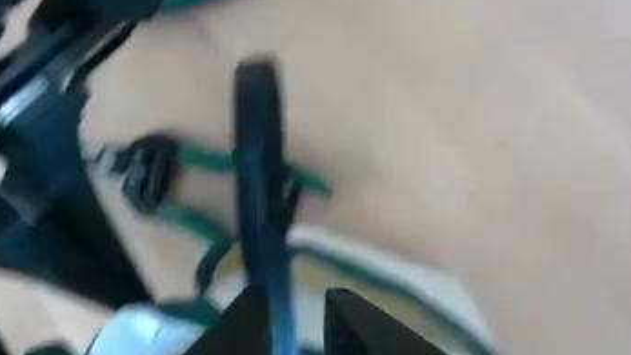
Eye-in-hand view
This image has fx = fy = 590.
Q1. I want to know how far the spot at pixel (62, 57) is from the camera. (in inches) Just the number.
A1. 7.6

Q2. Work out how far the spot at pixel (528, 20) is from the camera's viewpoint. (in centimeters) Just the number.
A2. 25.7

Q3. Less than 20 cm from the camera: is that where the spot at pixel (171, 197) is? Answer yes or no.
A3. No.

